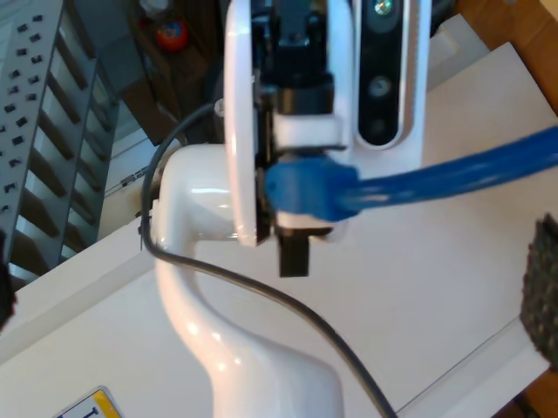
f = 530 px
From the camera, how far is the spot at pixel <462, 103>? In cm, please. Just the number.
177.0
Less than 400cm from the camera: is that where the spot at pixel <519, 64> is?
Yes.
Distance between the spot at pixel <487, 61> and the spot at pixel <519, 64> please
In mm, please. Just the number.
108
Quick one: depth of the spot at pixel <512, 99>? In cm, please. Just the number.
178.1
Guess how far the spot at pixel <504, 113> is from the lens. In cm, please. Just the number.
176.7
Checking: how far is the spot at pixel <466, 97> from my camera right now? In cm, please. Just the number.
177.6
